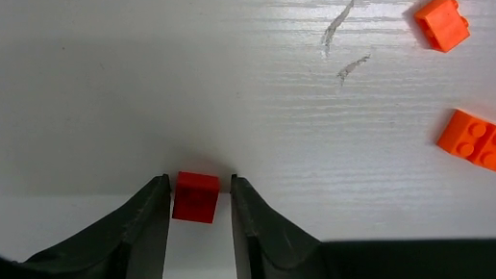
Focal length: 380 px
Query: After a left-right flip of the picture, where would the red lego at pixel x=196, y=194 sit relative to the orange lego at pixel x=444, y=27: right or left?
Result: right
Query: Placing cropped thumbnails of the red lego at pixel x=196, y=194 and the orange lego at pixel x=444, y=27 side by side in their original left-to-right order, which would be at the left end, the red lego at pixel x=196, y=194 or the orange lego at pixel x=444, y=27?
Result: the red lego
